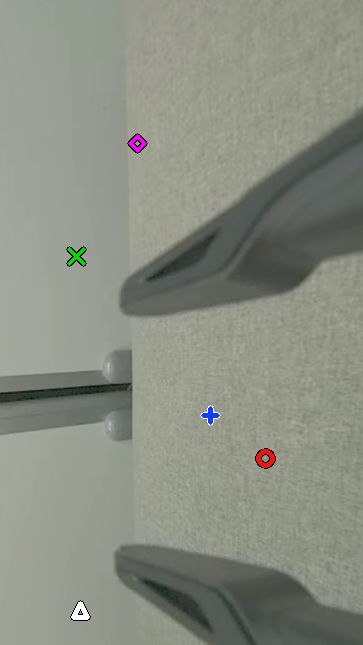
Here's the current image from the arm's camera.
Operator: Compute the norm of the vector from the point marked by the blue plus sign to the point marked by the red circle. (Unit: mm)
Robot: Best guess: 49 millimeters.
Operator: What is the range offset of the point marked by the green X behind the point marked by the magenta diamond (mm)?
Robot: The point marked by the green X sits 264 millimeters further back.
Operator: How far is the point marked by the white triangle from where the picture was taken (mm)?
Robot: Close to 672 millimeters.
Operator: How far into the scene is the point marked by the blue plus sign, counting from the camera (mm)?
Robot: I'd estimate 320 millimeters.
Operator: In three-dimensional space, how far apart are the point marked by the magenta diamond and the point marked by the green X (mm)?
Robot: Just about 282 millimeters.
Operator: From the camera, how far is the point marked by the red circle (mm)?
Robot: Its depth is about 281 millimeters.
